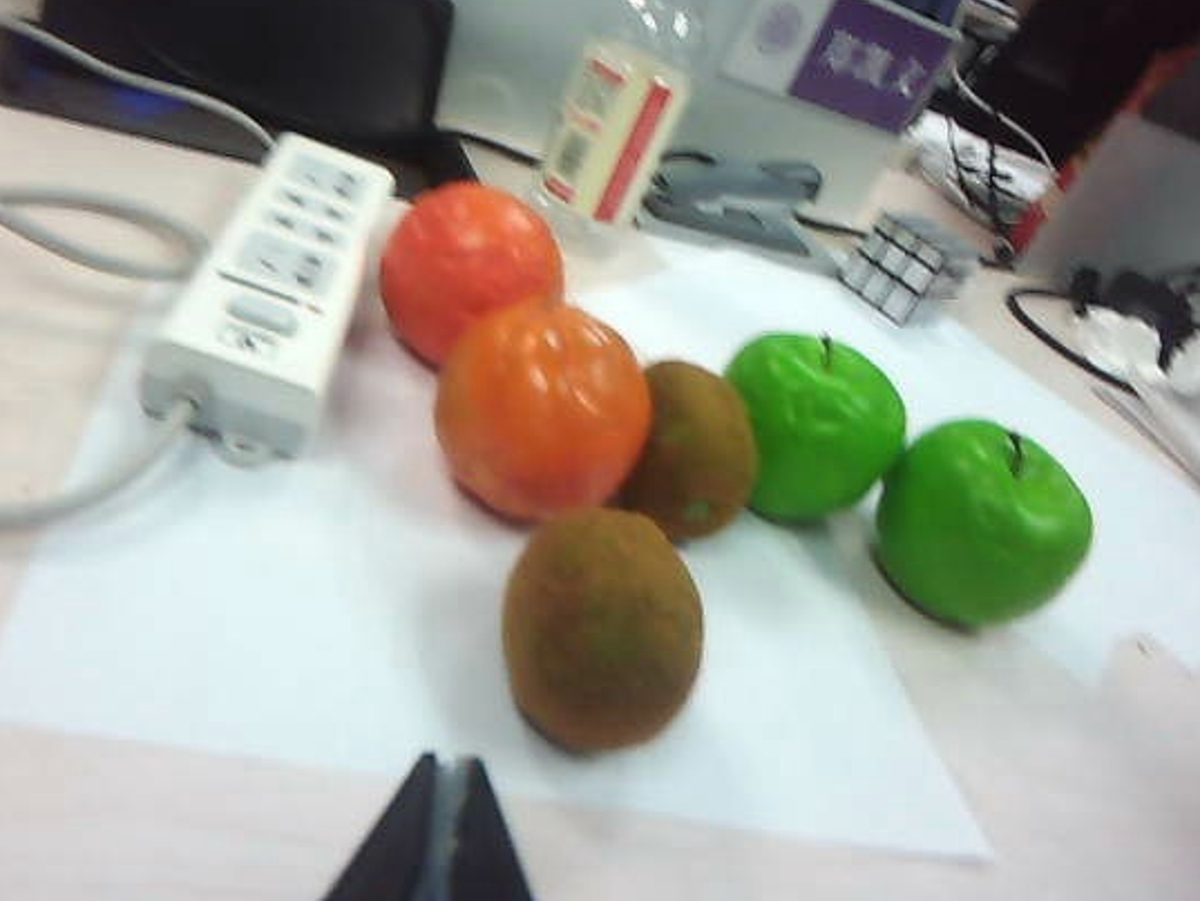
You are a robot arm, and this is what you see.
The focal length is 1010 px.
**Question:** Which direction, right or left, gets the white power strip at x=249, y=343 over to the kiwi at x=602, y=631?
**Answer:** right

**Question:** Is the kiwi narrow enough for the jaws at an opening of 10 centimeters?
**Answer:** Yes

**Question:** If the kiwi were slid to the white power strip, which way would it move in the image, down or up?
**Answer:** up

